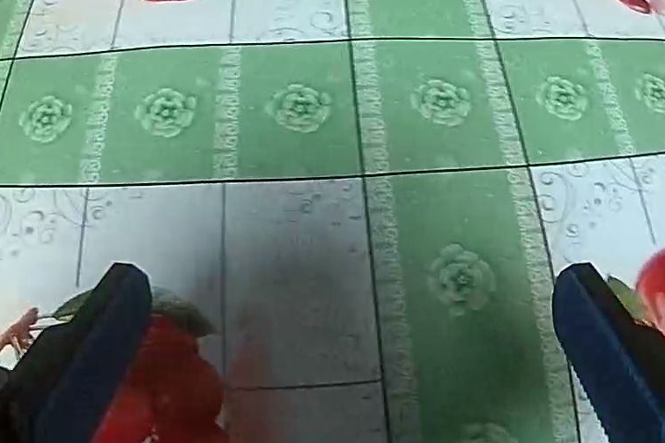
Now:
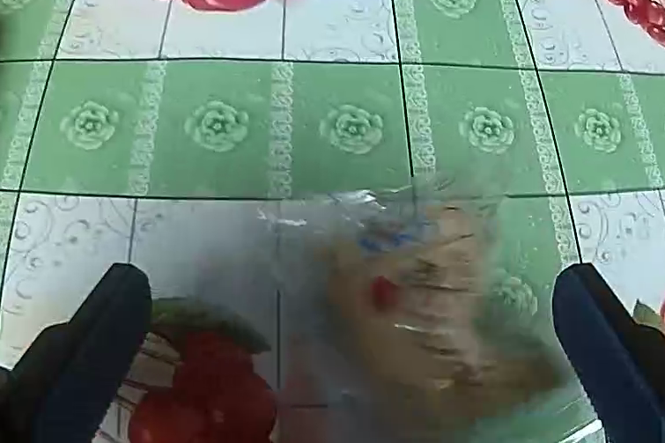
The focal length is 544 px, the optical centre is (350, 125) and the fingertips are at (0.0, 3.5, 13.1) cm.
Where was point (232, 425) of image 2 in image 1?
[180, 410]
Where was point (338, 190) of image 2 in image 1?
[285, 170]
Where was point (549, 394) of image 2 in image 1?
[513, 375]
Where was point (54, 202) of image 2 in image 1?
[12, 194]
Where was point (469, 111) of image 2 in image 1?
[421, 84]
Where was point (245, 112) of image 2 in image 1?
[192, 97]
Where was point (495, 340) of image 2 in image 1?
[451, 319]
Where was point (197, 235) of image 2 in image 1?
[145, 220]
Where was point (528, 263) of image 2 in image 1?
[484, 238]
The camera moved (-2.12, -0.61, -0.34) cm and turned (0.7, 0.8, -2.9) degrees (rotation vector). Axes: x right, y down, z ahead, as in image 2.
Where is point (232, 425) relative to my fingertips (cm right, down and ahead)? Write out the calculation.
Match in image 1: (180, 410)
Lens distortion: too large to triangulate
Depth: about 13.9 cm
Right of the camera: about -3.4 cm
Down from the camera: about 8.8 cm
Offset = (right, down, depth) - fingertips = (-3.4, 8.8, 13.9) - (0.0, 3.5, 13.1) = (-3.4, 5.3, 0.8) cm
Between the fingers? no
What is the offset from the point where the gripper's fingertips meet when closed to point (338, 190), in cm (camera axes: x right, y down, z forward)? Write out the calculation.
Match in image 1: (285, 170)
Lens distortion: small
Without the rotation = (285, 170) rotated by (-0.7, -0.8, 2.9) degrees = (275, 173)
Shift in x = 275 - 338 = -63 px
Pixels from centre = 275 - 350 = -75 px
Depth = (focal length * move right - pixels from centre * move ahead) / shift = (544 * (-2.12) - (-75) * (-0.34)) / (-63) = (-1153.28 - 25.5) / (-63) = -1178.78 / (-63) = 18.7 cm
Right of the camera = (x - centre x) * depth / focal length = (338 - 350) * 18.7 / 544 = -0.4 cm
Down from the camera = (y - centre y) * depth / focal length = (190 - 125) * 18.7 / 544 = 2.2 cm
Offset = (right, down, depth) - fingertips = (-0.4, 2.2, 18.7) - (0.0, 3.5, 13.1) = (-0.4, -1.3, 5.6) cm
Between the fingers? no
